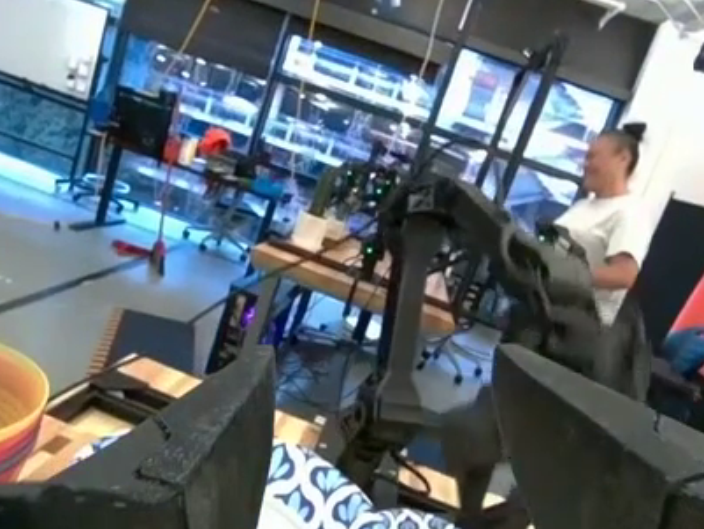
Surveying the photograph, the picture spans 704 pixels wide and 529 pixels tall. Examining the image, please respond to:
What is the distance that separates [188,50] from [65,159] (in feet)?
4.95

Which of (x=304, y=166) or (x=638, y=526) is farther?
(x=304, y=166)

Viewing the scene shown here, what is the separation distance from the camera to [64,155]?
513.2 cm

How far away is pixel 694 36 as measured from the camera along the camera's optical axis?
487.9 cm

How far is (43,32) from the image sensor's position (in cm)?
497.9

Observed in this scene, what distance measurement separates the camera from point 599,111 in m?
5.25

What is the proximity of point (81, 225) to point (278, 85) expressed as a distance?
6.938ft

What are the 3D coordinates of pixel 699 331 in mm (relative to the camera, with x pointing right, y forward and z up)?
(2140, 3542, -412)

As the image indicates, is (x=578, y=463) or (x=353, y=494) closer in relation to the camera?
(x=578, y=463)

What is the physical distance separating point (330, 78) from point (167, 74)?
146.2 cm

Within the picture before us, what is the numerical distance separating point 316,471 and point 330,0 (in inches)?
209.86

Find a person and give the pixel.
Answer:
[610, 197]

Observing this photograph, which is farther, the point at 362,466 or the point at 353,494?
the point at 362,466

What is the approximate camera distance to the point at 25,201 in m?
4.82

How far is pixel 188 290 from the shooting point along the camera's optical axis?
160.88 inches

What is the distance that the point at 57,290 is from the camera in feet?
11.00

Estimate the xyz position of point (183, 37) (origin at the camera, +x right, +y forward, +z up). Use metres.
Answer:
(-1.506, 5.023, 2.018)

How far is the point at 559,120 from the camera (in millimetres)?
5251
